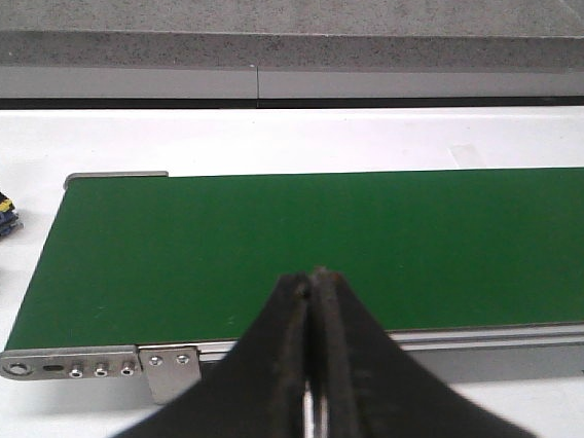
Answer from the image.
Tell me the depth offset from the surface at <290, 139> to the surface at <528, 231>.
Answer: -0.183 m
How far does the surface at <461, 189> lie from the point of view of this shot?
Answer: 0.403 m
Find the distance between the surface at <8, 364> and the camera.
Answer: 0.301 m
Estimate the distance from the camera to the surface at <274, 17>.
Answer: 0.551 m
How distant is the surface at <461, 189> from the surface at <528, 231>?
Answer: 0.060 m
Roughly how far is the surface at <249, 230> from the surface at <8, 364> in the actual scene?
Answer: 0.165 m
